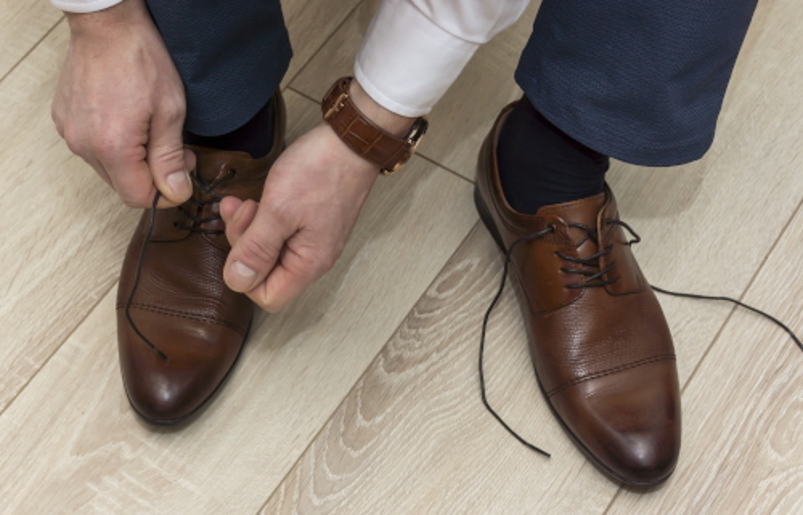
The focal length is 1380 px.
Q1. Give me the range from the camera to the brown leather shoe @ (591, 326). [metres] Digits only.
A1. 0.894

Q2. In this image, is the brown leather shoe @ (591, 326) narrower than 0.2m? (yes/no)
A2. yes

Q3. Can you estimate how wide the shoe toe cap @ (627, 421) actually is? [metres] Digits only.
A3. 0.080

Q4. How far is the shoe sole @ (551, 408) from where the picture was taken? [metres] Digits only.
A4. 0.911

